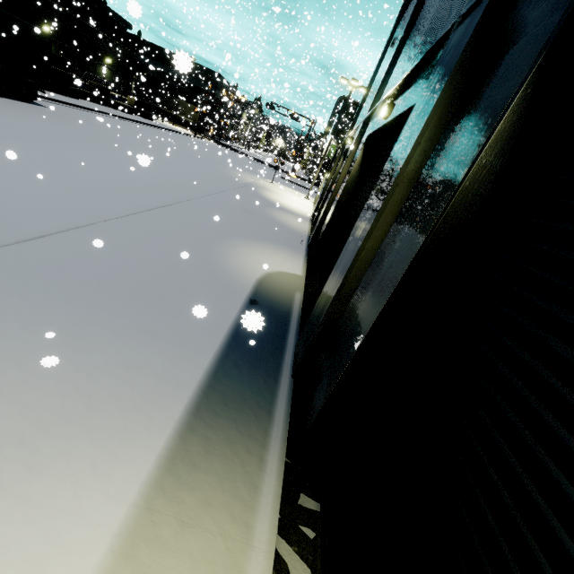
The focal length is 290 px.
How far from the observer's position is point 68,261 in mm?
4824

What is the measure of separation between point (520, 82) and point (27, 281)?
19.1 feet

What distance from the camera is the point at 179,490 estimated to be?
101 inches

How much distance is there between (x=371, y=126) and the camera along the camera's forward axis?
902cm

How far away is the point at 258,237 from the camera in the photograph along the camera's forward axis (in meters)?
10.4

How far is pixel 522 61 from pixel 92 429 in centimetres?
467

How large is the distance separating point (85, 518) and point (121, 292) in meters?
3.21

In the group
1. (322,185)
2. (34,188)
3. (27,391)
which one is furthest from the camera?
(322,185)

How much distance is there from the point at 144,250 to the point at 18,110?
51.2 feet

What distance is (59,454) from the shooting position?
2.46 meters

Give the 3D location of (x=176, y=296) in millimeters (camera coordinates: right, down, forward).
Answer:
(-1981, 168, 5133)

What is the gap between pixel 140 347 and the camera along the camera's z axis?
3811 mm

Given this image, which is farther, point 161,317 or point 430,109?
point 161,317

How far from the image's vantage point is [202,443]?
3.00 meters

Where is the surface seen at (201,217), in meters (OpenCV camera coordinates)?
(-2.92, -2.37, 9.78)

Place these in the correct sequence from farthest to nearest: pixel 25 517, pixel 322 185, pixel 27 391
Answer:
1. pixel 322 185
2. pixel 27 391
3. pixel 25 517

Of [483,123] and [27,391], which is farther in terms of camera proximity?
[27,391]

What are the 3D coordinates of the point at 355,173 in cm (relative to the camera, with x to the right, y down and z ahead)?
(229, -378, 957)

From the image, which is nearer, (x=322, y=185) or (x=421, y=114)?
(x=421, y=114)

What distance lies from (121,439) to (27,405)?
0.92 meters

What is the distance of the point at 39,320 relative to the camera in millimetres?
3561

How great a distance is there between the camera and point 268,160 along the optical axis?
10711 millimetres

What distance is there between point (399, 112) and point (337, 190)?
5.20 metres
